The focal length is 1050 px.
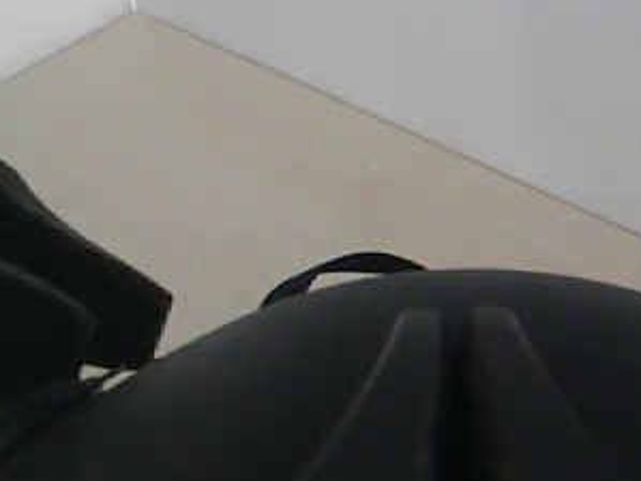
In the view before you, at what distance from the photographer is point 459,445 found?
0.10 m

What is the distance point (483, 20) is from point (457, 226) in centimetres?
14.4

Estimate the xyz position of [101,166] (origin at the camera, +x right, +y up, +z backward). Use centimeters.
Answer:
(-16.7, 5.8, -84.5)

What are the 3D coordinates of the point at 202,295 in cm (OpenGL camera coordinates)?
(-7.6, -3.4, -71.8)

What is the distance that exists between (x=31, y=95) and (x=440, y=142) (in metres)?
0.37

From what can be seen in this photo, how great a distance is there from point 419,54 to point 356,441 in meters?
0.69

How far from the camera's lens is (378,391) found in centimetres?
9.8

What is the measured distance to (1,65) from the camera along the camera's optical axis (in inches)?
37.62

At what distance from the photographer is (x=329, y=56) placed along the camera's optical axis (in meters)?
0.84

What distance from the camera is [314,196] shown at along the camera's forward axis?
2.543 ft

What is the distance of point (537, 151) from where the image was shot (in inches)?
28.74

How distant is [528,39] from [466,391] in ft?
1.94

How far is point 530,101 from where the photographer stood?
701 mm

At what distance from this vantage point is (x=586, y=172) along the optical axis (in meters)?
0.71

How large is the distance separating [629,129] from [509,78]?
9.4 cm

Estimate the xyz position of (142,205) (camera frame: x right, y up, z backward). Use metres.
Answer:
(-0.128, 0.027, -0.800)

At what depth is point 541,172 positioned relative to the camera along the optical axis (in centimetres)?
74.2
